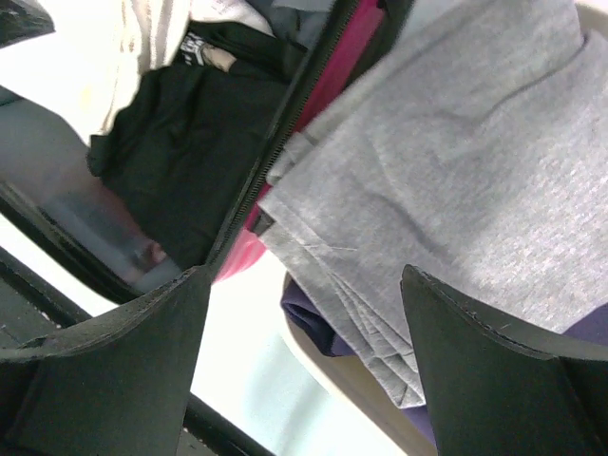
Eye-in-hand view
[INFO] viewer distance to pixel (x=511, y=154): 0.216 m
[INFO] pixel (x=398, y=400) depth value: 0.221 m
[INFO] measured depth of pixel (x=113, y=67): 0.294 m
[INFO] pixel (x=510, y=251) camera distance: 0.221 m
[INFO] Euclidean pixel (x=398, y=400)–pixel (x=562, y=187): 0.157 m
